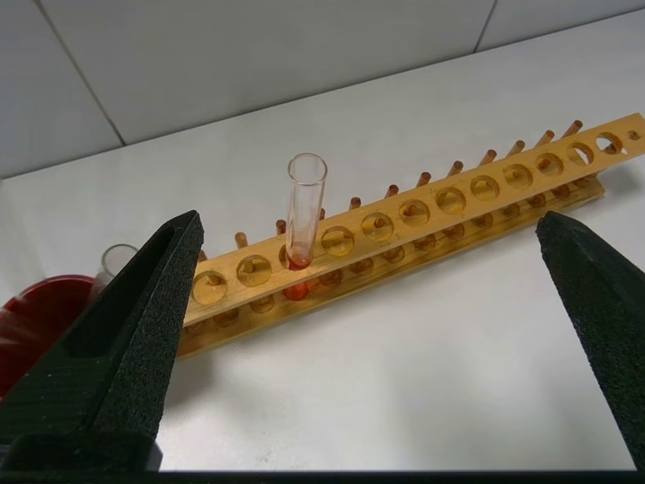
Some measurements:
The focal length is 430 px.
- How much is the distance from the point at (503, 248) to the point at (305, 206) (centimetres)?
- 25.0 centimetres.
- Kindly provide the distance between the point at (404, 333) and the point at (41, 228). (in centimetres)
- 32.7 centimetres.
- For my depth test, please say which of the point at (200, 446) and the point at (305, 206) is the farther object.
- The point at (200, 446).
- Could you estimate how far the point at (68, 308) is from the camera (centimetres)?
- 28.6 centimetres.
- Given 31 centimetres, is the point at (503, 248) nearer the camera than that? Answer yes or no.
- No.
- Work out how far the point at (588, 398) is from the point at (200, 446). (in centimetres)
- 30.4 centimetres.
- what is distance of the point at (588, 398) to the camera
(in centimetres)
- 33.8 centimetres.
